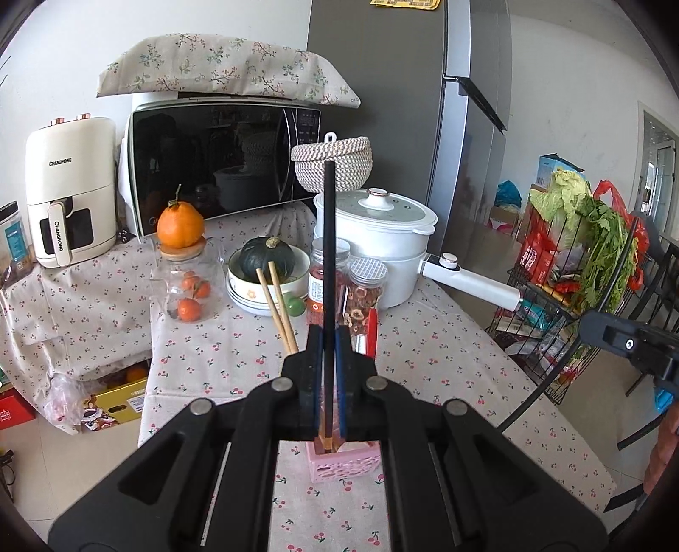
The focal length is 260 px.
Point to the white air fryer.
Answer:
(70, 191)

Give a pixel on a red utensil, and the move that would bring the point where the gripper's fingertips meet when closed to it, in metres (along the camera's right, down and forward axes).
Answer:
(373,331), offset (0.041, 0.023, 0.099)

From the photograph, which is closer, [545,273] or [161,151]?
[161,151]

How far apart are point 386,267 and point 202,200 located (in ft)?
1.260

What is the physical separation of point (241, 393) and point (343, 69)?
89.7cm

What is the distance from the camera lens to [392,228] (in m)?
0.386

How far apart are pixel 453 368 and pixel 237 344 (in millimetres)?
350

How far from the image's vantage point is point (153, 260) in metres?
0.471

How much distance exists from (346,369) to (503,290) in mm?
434

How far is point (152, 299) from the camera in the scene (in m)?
0.445

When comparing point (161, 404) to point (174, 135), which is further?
point (174, 135)

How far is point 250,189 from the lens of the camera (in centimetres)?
55.6

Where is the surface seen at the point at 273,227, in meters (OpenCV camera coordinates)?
(-0.143, -0.104, 0.678)

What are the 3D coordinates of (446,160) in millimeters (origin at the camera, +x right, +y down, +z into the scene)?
(297, -267, 570)

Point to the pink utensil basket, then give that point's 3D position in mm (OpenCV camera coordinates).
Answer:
(344, 461), at (14, 170, 183)

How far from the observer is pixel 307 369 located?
0.085m

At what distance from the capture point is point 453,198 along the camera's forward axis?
23.43 inches

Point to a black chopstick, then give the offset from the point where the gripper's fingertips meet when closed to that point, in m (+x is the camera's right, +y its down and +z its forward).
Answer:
[328, 271], offset (0.001, -0.033, 0.002)

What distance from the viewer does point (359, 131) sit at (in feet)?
2.347

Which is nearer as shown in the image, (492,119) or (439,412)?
(439,412)

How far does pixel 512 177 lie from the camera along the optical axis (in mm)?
2053
